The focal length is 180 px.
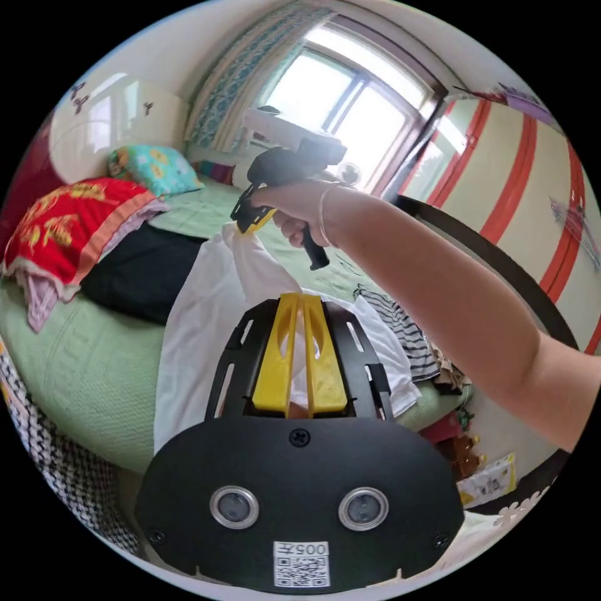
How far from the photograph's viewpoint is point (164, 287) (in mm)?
306

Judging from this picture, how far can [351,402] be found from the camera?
64 mm

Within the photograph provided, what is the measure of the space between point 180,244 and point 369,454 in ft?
1.967

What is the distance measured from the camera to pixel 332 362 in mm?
79

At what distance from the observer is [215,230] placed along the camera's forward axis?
62.2 cm

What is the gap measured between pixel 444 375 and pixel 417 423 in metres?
0.218

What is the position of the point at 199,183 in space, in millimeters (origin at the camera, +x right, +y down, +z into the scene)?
(-675, -802, 886)

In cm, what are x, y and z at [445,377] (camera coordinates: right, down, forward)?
(54.4, 27.4, 49.8)

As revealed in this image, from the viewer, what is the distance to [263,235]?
2.506 ft

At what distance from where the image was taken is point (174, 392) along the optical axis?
0.215 metres

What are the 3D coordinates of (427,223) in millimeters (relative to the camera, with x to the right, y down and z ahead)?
(1345, -860, 1484)

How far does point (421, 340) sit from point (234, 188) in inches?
67.46

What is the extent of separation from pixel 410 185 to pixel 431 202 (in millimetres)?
369

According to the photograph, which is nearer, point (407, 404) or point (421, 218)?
point (407, 404)

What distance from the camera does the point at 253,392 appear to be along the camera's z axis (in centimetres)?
6.7

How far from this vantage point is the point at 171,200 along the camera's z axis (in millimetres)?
642

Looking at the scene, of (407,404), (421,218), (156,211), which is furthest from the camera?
(421,218)

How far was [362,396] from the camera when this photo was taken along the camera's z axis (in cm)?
6.4

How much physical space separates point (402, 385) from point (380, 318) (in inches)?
9.02

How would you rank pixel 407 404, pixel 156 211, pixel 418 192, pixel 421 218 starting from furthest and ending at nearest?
pixel 421 218 → pixel 418 192 → pixel 156 211 → pixel 407 404

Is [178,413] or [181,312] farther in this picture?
[181,312]

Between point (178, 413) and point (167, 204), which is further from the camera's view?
point (167, 204)

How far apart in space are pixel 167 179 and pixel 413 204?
77.51 inches
